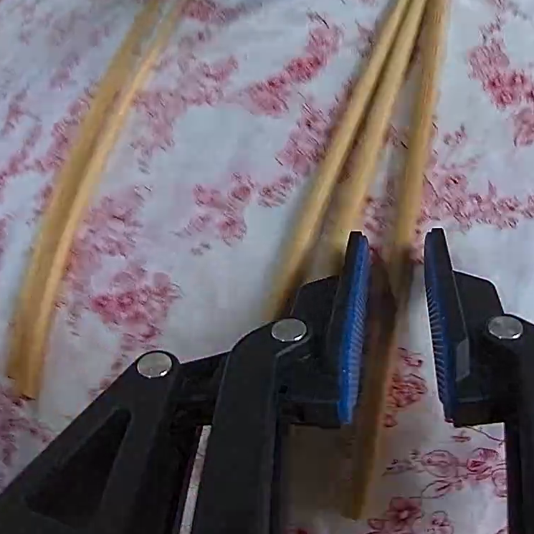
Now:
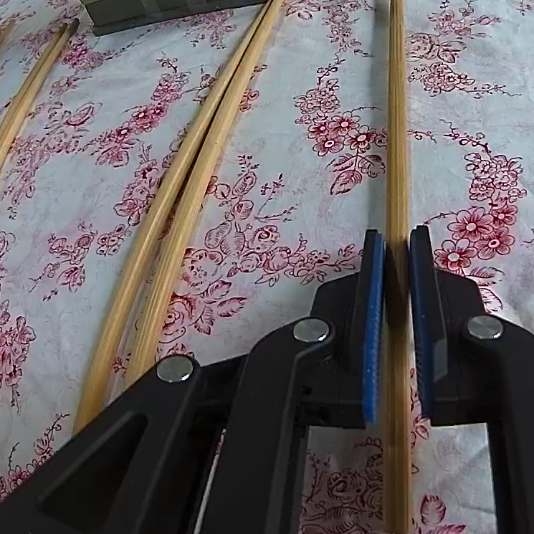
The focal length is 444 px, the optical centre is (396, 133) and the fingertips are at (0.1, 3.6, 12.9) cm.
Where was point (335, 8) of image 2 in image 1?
out of view
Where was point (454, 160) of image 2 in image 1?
out of view
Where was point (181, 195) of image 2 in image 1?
[357, 144]
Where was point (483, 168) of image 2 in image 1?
out of view
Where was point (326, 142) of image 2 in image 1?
[503, 95]
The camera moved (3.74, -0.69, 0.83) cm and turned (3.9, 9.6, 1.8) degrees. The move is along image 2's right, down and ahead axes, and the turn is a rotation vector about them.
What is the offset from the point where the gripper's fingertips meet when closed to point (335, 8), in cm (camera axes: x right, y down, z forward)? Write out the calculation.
Match in image 1: out of view, so can't triangulate
Estimated depth ≈ 21.7 cm
Right of the camera ≈ -3.1 cm
Down from the camera ≈ -6.3 cm
Offset = (right, down, depth) - fingertips = (-3.1, -6.3, 21.7) - (0.1, 3.6, 12.9) = (-3.2, -9.9, 8.8) cm
Between the fingers? no
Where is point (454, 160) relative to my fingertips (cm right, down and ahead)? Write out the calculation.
Match in image 1: out of view, so can't triangulate
Estimated depth ≈ 15.2 cm
Right of the camera = (x - centre x) · depth / focal length = (454 - 396) · 15.2 / 444 = 2.0 cm
Down from the camera = (y - centre y) · depth / focal length = (160 - 133) · 15.2 / 444 = 0.9 cm
Offset = (right, down, depth) - fingertips = (2.0, 0.9, 15.2) - (0.1, 3.6, 12.9) = (1.9, -2.7, 2.3) cm
Between the fingers? no
